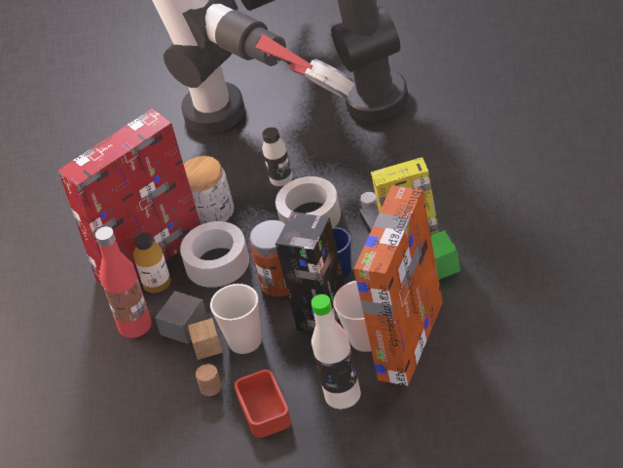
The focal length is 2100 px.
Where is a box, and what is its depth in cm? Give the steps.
Pixel: (309, 265)
Edge pixels: (283, 276), (338, 264)
Span in pixels = √((338 − 283)² + (276 − 264)²) = 56 px
Real span ≈ 9.9 cm
Distance = focal length × real span / span in pixels = 2100 × 9.9 / 56 = 371.2 cm
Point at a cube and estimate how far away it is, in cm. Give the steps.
Pixel: (204, 338)
Edge pixels: (200, 322), (209, 355)
Span in pixels = √((209 − 200)² + (355 − 322)²) = 34 px
Real span ≈ 5.8 cm
Distance = focal length × real span / span in pixels = 2100 × 5.8 / 34 = 358.2 cm
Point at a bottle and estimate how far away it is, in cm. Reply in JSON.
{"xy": [275, 157], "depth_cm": 380.3}
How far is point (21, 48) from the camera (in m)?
4.260
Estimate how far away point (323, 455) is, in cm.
339.8
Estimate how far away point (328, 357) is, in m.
3.369
